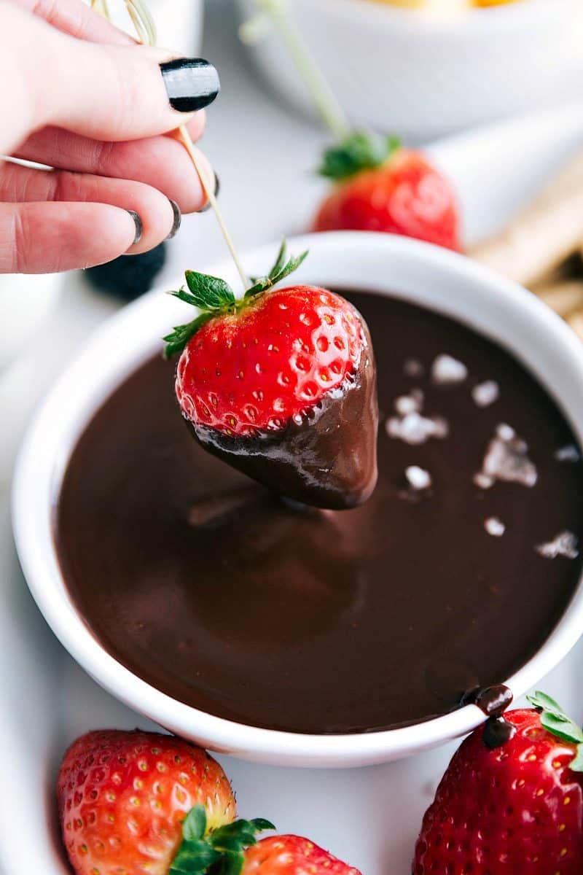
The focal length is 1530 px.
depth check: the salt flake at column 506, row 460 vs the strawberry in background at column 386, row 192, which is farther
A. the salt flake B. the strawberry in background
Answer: B.
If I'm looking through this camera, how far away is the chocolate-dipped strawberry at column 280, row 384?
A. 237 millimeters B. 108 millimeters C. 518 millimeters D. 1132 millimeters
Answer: A.
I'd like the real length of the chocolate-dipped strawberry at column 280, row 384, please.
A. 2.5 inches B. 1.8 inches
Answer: B.
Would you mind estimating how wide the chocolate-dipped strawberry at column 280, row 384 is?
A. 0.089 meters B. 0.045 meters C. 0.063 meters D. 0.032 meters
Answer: D.
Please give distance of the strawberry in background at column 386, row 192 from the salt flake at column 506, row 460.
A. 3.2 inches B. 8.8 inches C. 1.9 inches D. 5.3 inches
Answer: A.
